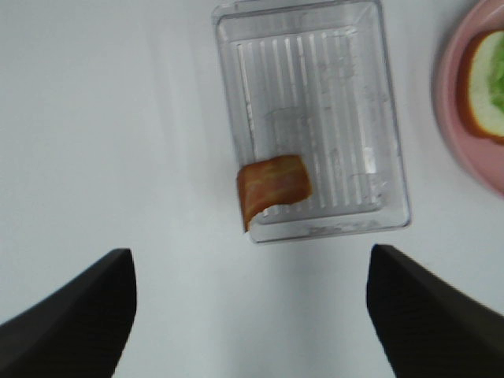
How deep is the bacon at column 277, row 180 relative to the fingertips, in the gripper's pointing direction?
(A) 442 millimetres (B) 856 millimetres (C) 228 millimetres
C
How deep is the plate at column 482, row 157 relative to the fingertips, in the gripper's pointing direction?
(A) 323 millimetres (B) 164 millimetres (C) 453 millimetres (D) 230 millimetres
D
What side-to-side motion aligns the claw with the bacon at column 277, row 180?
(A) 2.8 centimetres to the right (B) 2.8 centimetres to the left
A
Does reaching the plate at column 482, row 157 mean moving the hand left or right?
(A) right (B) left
A
